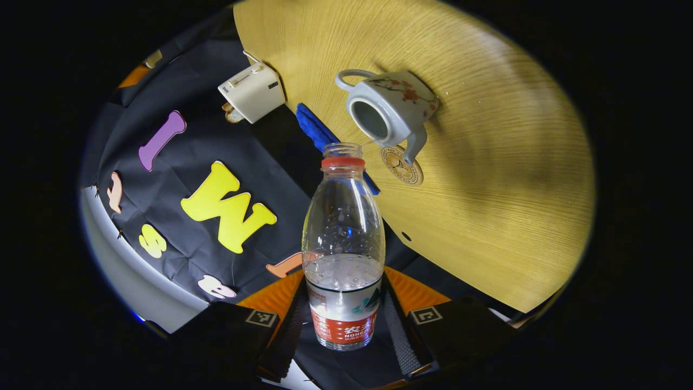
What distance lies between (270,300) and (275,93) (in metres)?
0.495

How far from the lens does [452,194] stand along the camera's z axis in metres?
0.236

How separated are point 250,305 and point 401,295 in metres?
0.092

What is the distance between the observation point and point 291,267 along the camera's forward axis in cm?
65.6

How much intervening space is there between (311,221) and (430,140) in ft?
0.645

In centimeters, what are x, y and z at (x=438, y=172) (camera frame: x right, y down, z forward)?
(14.2, -4.3, 23.2)

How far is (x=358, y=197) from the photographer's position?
0.099 m

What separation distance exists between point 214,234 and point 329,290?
68.9 cm

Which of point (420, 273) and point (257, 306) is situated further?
point (420, 273)

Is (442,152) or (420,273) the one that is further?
(420,273)

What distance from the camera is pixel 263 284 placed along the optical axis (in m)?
0.660

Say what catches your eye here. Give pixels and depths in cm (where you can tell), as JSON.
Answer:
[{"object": "white toaster", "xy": [252, 93], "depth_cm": 29.3}, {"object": "water bottle", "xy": [344, 255]}, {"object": "coaster", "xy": [401, 166]}, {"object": "table", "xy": [487, 162], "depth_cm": 14.2}, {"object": "folded blue cloth", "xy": [319, 132]}, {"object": "teapot", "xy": [391, 110]}]

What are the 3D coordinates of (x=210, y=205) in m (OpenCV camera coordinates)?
(-0.506, 0.033, 0.495)

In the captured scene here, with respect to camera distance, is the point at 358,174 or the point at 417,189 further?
the point at 417,189

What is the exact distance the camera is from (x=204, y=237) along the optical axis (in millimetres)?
518

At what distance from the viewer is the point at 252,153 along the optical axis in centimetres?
49.8

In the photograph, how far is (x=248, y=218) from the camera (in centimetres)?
54.9

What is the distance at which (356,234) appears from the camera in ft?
0.310
